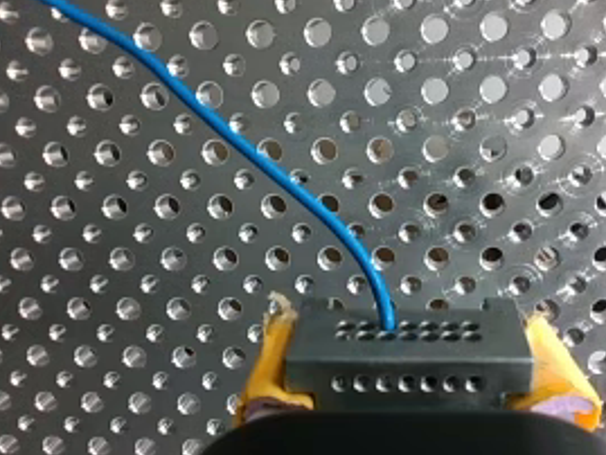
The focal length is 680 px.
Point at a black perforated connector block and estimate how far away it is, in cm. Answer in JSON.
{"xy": [451, 361], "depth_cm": 10.9}
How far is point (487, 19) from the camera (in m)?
0.227
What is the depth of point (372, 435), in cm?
8.0
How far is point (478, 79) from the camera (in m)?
0.232
